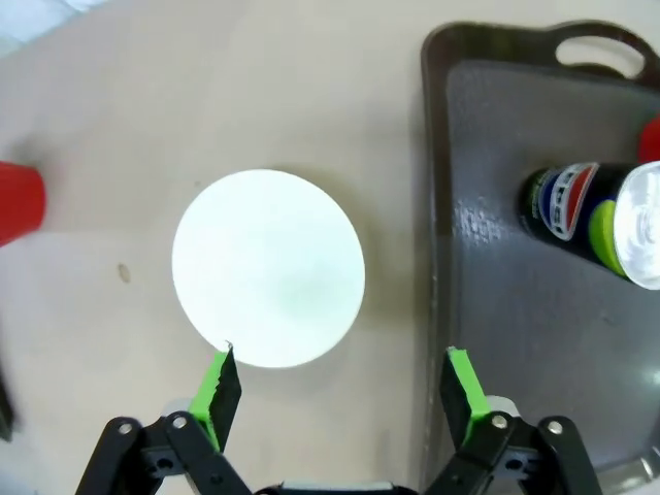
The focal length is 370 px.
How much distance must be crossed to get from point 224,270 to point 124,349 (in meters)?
0.162

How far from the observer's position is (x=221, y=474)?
71mm

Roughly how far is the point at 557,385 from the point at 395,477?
0.156m

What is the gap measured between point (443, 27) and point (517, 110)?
0.075m

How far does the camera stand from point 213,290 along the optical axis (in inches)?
8.37

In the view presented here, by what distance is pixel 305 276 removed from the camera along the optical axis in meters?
0.206

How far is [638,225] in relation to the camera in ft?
0.371

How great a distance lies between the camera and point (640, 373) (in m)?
0.237

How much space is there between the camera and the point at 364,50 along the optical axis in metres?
0.224

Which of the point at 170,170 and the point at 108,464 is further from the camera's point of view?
the point at 170,170

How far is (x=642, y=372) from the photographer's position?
0.237 meters

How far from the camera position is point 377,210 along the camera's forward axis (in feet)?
0.797

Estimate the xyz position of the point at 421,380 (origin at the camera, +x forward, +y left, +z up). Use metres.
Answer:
(0.262, -0.064, -0.092)

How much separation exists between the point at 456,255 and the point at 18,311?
43.6 cm

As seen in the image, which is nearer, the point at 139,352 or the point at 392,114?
the point at 392,114

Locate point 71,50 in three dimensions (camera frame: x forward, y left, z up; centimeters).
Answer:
(24.4, 24.1, 18.8)

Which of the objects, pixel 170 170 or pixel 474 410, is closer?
pixel 474 410
